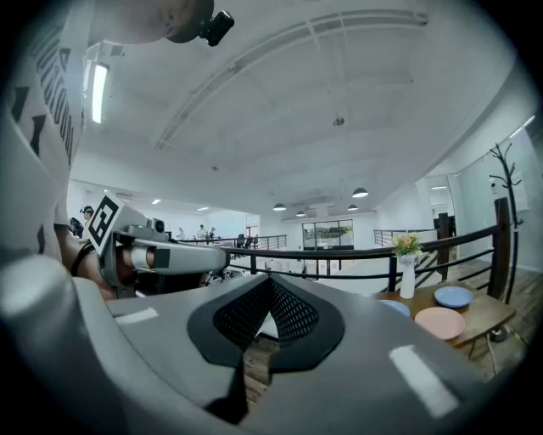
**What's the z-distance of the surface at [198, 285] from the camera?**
The surface at [198, 285] sits about 13.7 cm away.

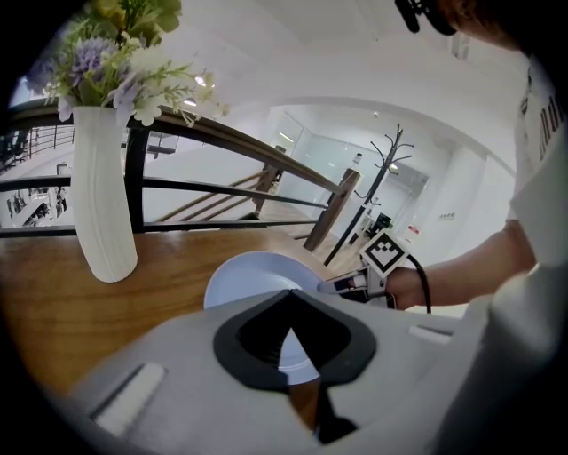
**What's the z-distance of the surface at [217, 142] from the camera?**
The surface at [217, 142] sits about 37.9 cm away.

